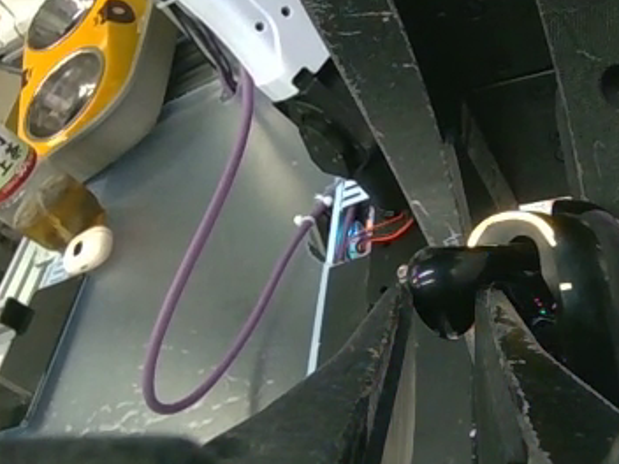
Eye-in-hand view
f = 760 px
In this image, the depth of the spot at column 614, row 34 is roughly 14.8 cm.
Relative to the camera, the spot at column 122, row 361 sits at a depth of 69.1 cm.
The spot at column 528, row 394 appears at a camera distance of 8.7 cm.
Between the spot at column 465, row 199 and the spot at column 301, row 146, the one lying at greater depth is the spot at column 301, row 146.
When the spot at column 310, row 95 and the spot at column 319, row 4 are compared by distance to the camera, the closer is the spot at column 319, row 4.
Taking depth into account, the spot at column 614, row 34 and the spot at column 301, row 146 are 57.8 cm apart.
